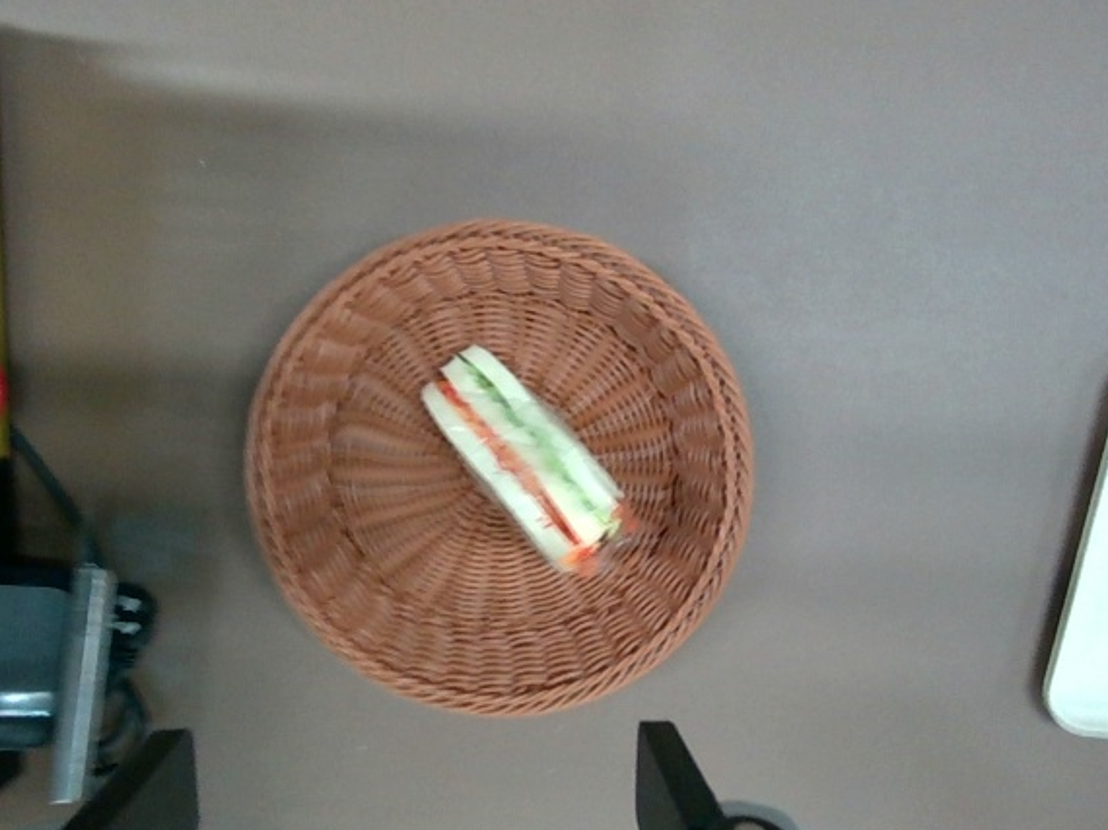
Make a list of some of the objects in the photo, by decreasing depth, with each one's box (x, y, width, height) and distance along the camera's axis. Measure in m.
- brown wicker basket: [247, 222, 505, 493]; 0.488 m
- wrapped sandwich: [422, 346, 208, 227]; 0.373 m

